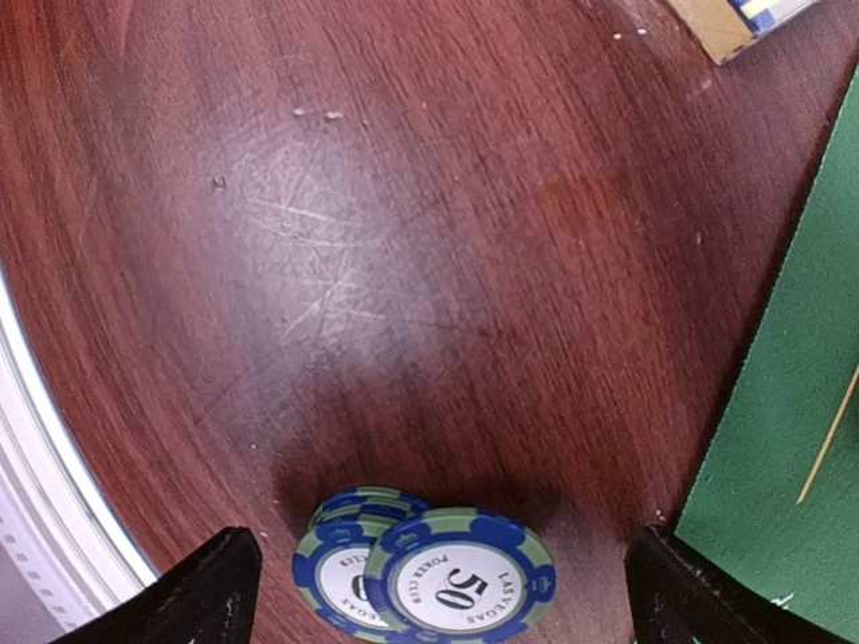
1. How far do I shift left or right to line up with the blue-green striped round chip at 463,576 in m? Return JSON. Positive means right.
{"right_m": 0.004}
